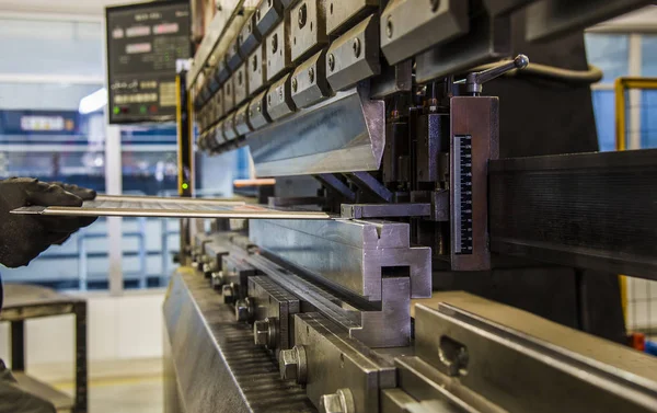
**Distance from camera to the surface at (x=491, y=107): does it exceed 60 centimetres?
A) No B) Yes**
B

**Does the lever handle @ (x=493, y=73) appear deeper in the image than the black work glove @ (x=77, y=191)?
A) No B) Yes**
A

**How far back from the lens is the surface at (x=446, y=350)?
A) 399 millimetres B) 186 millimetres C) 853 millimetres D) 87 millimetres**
C

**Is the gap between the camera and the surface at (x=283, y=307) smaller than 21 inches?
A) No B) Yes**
A

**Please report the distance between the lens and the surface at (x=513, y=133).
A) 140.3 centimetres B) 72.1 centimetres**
A

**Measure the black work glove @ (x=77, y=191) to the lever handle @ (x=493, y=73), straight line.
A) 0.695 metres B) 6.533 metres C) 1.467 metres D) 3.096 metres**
A

